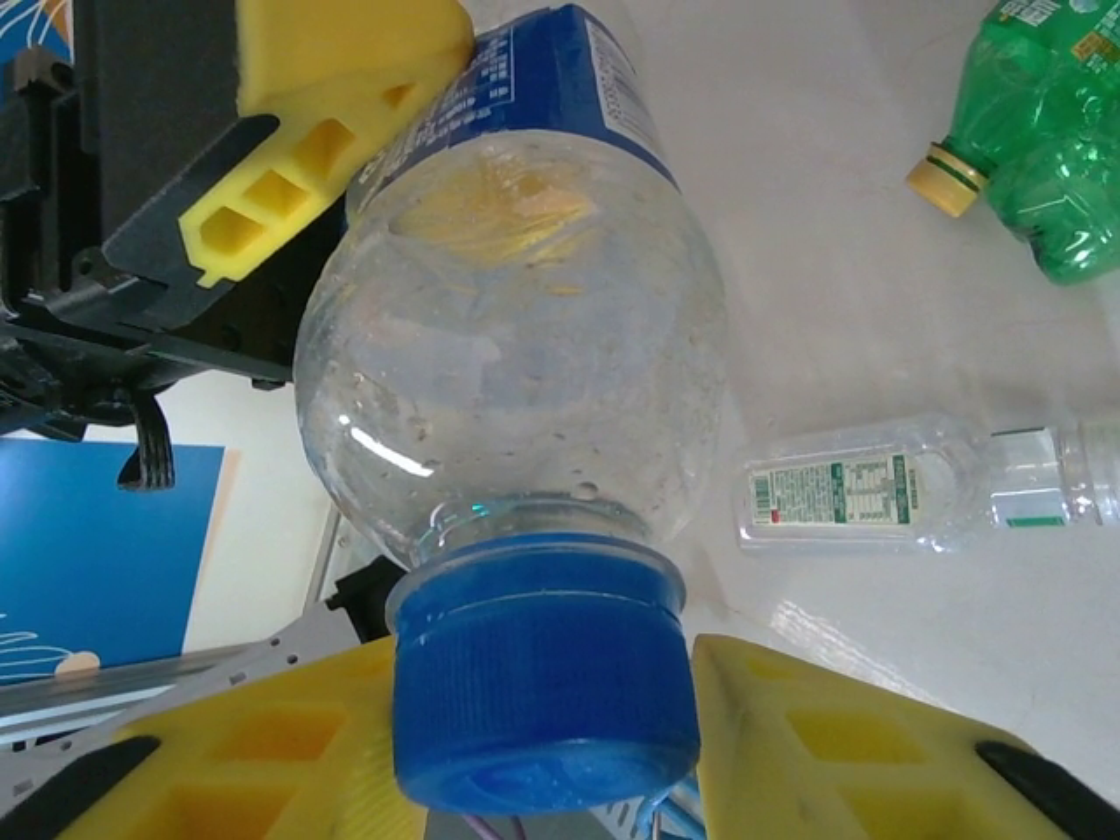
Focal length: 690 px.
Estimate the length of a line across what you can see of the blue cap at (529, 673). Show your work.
Actual size ~ 3.1 cm
Opposite edges: (394, 682), (689, 664)
Size in pixels = sqrt((689 - 394)**2 + (682 - 664)**2) = 296 px
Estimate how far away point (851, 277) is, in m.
0.364
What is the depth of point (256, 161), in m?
0.110
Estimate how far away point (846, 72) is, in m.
0.373
